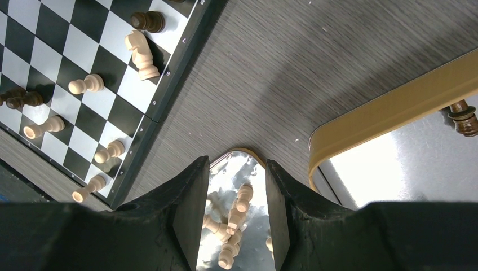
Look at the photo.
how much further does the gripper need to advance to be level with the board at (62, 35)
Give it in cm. approximately 12.8 centimetres
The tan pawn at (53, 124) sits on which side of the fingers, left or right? left
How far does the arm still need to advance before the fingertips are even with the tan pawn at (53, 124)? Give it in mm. approximately 87 millimetres
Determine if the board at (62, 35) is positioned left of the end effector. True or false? true
